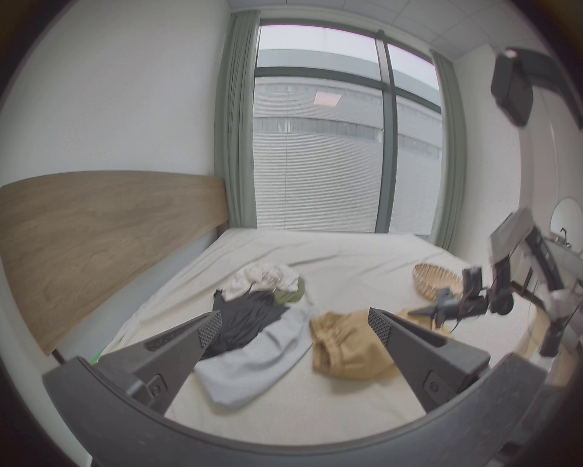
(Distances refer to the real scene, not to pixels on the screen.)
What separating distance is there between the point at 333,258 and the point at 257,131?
134.2 cm

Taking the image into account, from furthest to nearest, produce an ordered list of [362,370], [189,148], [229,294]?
[189,148]
[229,294]
[362,370]

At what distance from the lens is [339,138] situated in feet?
4.517

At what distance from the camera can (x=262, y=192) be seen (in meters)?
1.494

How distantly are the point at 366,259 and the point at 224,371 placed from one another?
902mm

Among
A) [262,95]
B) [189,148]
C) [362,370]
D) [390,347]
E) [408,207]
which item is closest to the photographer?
[390,347]

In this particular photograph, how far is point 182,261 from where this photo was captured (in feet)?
2.468

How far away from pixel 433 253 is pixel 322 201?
3.622 ft

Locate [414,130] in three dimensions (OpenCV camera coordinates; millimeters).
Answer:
(1347, -1121, 1241)

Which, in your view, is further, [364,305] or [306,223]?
[306,223]

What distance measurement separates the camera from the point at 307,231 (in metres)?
1.606

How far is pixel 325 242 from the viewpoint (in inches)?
47.19

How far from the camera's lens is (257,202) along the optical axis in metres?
1.516

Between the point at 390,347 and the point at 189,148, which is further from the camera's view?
the point at 189,148

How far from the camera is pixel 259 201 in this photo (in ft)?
4.968

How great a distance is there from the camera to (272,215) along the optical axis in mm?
1551

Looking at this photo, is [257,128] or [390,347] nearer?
[390,347]

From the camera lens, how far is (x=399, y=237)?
1.394m

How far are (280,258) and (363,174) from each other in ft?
4.114

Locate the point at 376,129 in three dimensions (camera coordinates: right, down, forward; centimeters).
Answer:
(90.1, -109.6, 134.9)

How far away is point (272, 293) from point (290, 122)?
4.957ft

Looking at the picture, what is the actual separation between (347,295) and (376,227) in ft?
4.313

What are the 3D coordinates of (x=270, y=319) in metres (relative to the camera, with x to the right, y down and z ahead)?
(-0.063, 0.261, 0.438)
